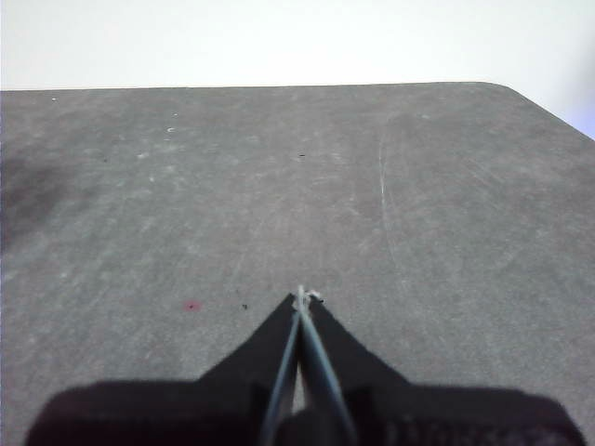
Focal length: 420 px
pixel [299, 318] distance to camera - 4 inches
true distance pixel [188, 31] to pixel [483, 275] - 23 inches
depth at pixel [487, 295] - 12 inches
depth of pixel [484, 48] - 28 inches
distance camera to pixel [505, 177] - 18 inches
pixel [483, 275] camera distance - 13 inches
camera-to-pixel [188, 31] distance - 27 inches
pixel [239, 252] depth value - 13 inches
